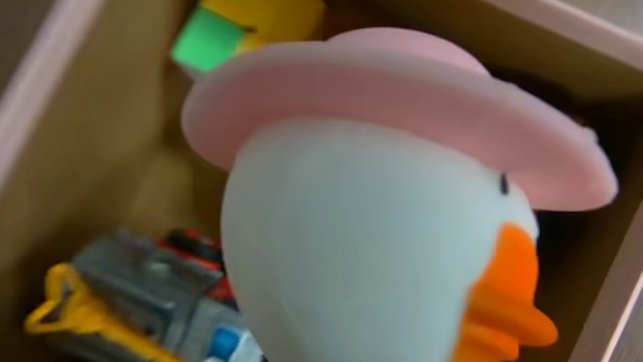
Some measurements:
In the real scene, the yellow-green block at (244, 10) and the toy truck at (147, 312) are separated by 125 mm, point to point.
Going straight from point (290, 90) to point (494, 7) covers 100 mm.
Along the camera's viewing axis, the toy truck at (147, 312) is 156 mm out.
